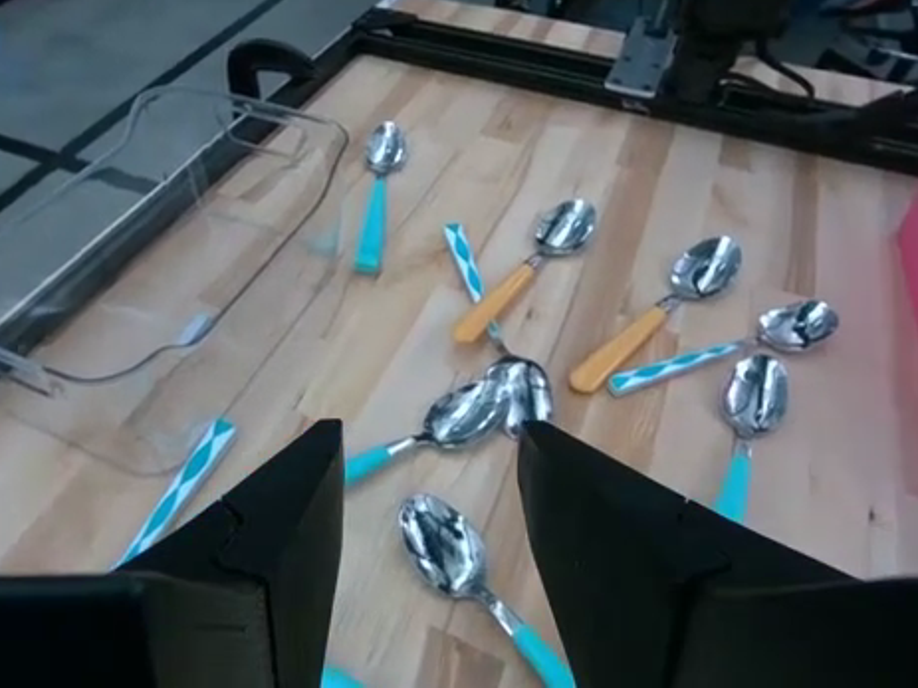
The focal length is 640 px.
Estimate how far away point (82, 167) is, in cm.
205.9
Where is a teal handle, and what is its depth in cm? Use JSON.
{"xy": [369, 260], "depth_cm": 49.0}
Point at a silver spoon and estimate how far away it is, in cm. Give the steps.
Position in the image: (792, 328)
Edge pixels: (615, 373), (838, 317)
Size in the image = √((838 − 615)² + (373 − 317)²) = 230 px
Actual size ≈ 16.5 cm
Distance = focal length × actual size ÷ size in the image = 640 × 16.5 ÷ 230 = 45.9 cm
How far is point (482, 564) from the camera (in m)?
0.34
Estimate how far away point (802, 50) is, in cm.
222.3
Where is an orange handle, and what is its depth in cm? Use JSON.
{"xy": [593, 371], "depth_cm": 42.6}
